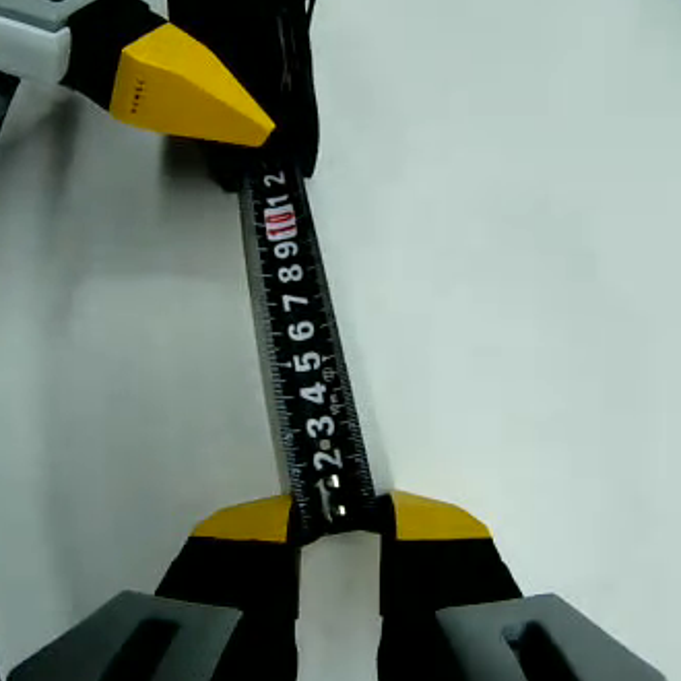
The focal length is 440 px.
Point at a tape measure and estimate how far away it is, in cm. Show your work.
Pixel: (310, 401)
Endpoints: (263, 358), (340, 344)
Size in the image = sqrt((340 - 263)^2 + (358 - 344)^2) = 78 px
True size: about 2.2 cm
Depth = focal length * true size / size in the image = 440 * 2.2 / 78 = 12.4 cm
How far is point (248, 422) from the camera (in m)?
0.134
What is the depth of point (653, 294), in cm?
14.6
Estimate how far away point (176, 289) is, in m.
0.151
